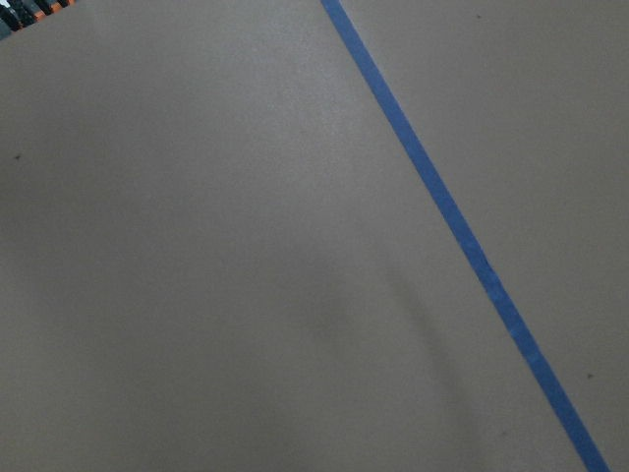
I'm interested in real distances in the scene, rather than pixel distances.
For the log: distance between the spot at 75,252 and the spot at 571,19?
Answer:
Just about 32.9 centimetres.
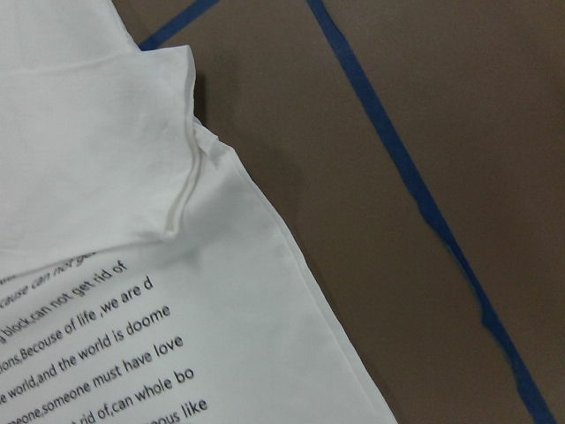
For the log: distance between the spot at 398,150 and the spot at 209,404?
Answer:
Just about 20.3 centimetres.
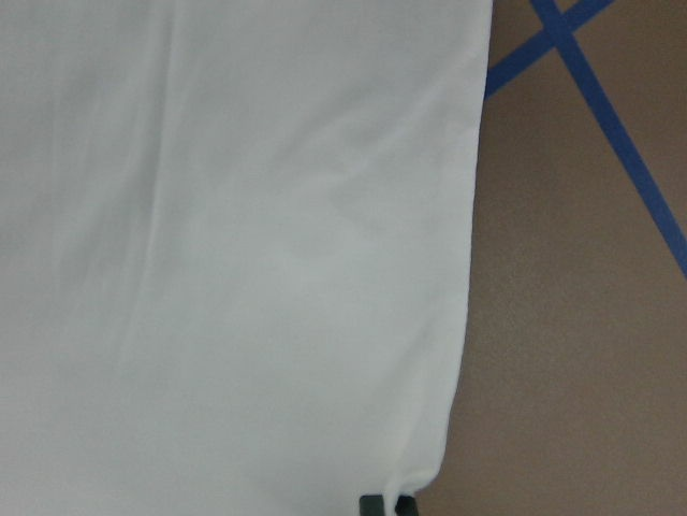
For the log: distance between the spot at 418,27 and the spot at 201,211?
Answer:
Just about 12.2 centimetres.
